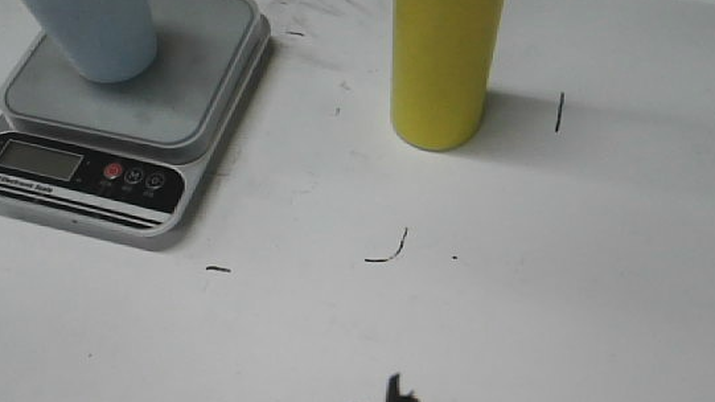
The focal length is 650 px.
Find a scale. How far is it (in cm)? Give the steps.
Position in the image: (103, 160)
Edge pixels: (21, 59), (219, 147)
Apparent size = sqrt((219 - 21)^2 + (147 - 59)^2) = 217 px
True size: about 14.8 cm
Distance from the camera = focal length * true size / apparent size = 650 * 14.8 / 217 = 44.3 cm
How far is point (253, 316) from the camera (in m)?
0.389
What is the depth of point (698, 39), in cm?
50.0
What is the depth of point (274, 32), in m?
0.507
